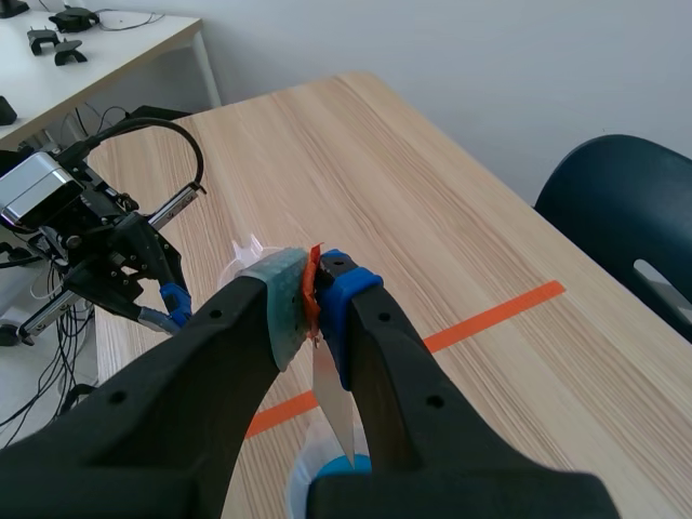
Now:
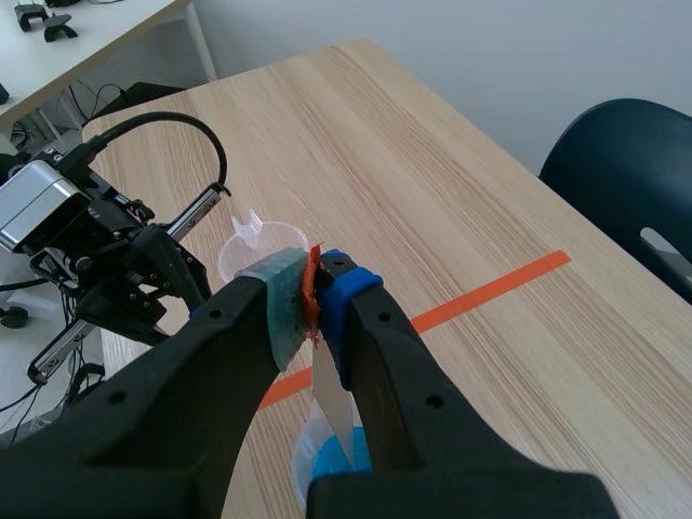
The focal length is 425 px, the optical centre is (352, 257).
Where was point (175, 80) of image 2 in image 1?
[180, 105]
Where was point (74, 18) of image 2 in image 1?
[84, 44]
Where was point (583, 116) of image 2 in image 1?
[577, 150]
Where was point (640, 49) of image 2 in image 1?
[631, 88]
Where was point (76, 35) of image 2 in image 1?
[85, 59]
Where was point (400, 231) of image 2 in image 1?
[398, 259]
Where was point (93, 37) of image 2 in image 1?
[102, 62]
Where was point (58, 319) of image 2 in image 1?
[51, 338]
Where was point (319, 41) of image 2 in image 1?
[322, 72]
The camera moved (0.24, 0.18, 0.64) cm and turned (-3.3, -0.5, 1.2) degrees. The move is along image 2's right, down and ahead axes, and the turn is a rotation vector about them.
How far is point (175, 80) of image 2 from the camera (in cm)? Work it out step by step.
In image 1: (180, 105)
Lens distortion: small
Corrected for the turn = (180, 105) rotated by (3.3, 0.5, -1.2) degrees = (177, 81)
Disparity in x = 177 - 175 = 2 px, too small to triangulate
Depth ~ 142.3 cm
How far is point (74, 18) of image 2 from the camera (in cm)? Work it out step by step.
In image 1: (84, 44)
Lens distortion: small
Corrected for the turn = (84, 44) rotated by (3.3, 0.5, -1.2) degrees = (76, 20)
Disparity in x = 76 - 74 = 2 px, too small to triangulate
Depth ~ 112.7 cm
